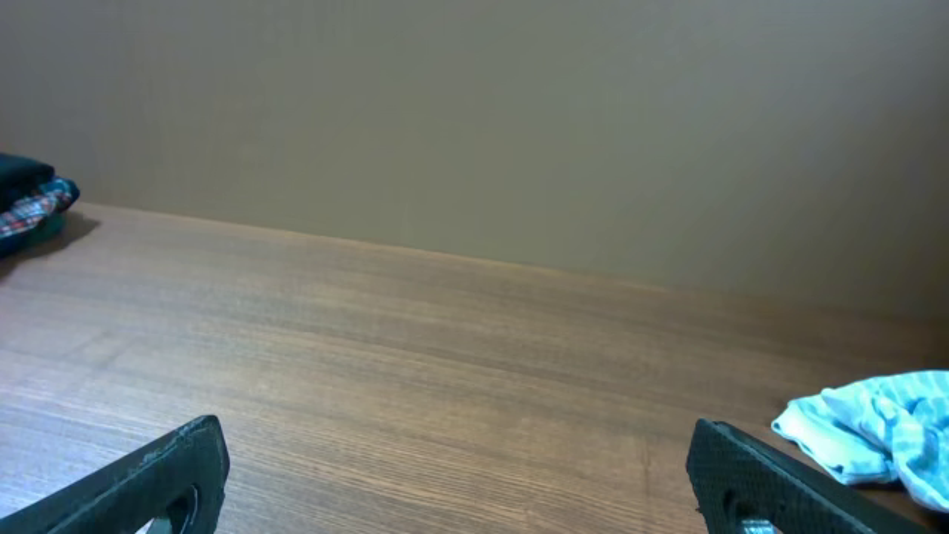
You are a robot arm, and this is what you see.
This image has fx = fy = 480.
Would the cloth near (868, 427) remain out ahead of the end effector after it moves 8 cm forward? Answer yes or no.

yes

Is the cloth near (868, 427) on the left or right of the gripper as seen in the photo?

Confirmed: right.

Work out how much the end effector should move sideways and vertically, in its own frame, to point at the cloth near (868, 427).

The gripper should go 27.5 cm to the right and 16.9 cm down.

